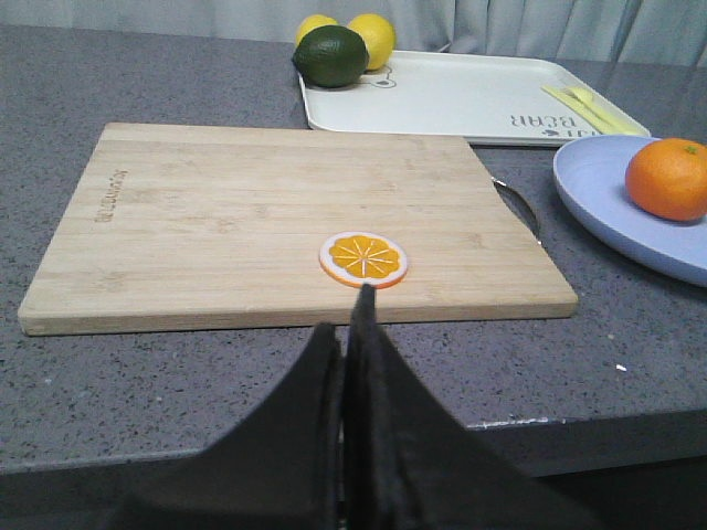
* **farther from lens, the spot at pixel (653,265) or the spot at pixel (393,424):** the spot at pixel (653,265)
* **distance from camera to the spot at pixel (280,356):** 30.3 cm
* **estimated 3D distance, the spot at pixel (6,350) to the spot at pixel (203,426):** 11.7 cm
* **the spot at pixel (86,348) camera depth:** 29.4 cm
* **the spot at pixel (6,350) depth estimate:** 28.7 cm
